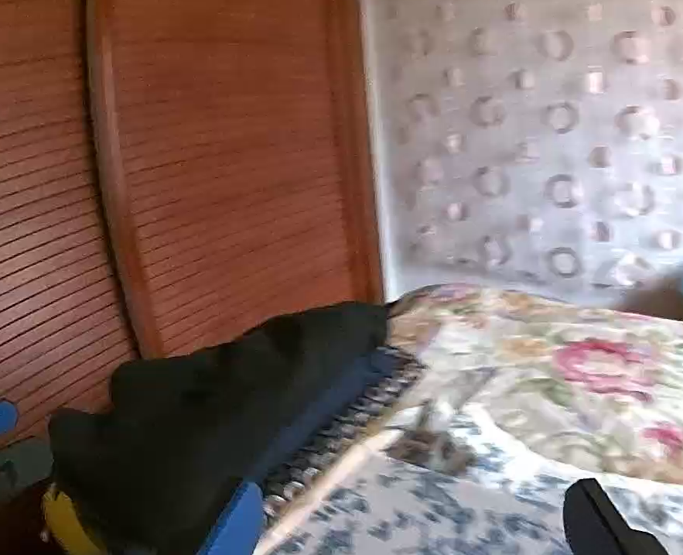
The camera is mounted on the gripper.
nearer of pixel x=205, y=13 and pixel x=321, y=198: pixel x=205, y=13
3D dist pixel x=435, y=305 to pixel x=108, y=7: 118 centimetres
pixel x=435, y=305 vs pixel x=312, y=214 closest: pixel x=312, y=214
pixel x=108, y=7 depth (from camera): 73 centimetres
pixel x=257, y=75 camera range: 105 centimetres
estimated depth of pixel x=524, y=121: 183 centimetres
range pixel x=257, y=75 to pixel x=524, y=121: 123 centimetres
